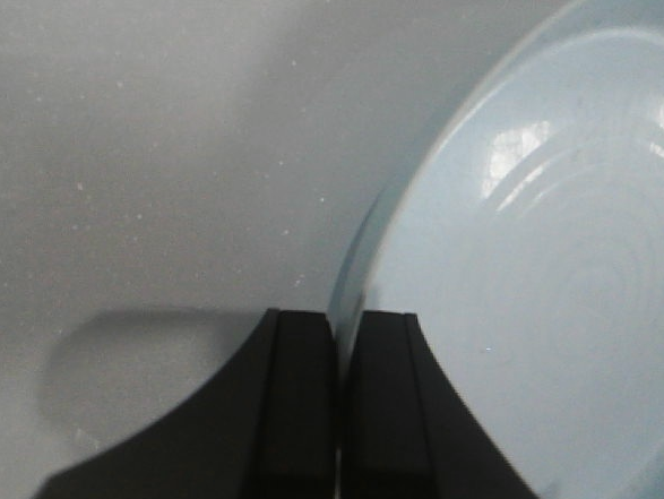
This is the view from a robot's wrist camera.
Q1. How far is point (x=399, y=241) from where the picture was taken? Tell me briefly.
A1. Looks like 13.4 cm.

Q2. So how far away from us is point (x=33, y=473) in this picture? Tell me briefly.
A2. Its depth is about 13.1 cm.

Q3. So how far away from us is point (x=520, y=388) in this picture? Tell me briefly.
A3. Depth: 16.6 cm.

